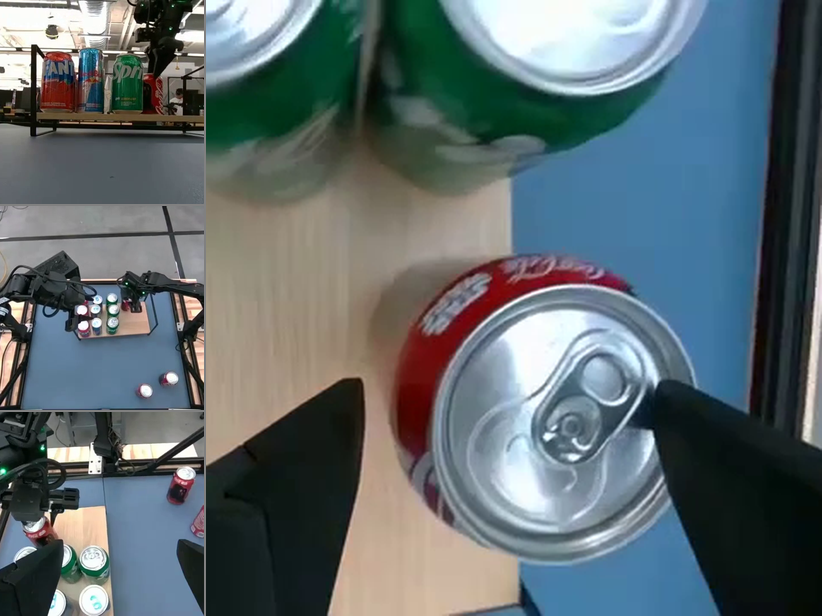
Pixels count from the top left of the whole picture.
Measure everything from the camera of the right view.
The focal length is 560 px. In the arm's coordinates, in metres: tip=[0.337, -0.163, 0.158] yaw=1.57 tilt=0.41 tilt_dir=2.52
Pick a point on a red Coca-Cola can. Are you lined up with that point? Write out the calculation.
Red Coca-Cola can: pixel (540, 410)
Where the gripper would land: (524, 404)
Gap right in the image ≈ 0.003 m
Gap up in the image ≈ -0.001 m
Image right, in the arm's axes = (cos(yaw), sin(yaw)) = (cos(1.57), sin(1.57)) = (0.001, 1.000)
Image up, in the arm's axes = (-sin(yaw), cos(yaw)) = (-1.000, 0.001)
Move = gap right × image right + gap up × image up = 0.003 × (0.001, 1.000) + (-0.001) × (-1.000, 0.001) = (0.001, 0.003) m
New position = tip + move = (0.337, -0.163) + (0.001, 0.003) = (0.338, -0.160) m
Length of the move = √(0.001² + 0.003²) = 0.003 m
Lined up (within 0.02 m)? 0.003 < 0.02, so yes
